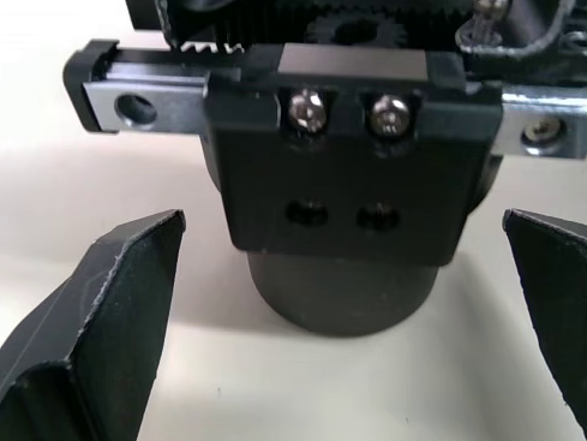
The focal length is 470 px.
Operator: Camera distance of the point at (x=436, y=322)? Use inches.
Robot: 4.3
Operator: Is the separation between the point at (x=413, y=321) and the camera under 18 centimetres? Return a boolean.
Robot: true
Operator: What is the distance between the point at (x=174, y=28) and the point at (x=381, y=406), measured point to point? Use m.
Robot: 0.079
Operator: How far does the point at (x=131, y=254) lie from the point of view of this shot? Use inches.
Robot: 3.0
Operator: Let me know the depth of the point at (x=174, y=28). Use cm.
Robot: 6.7
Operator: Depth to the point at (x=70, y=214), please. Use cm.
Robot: 13.2
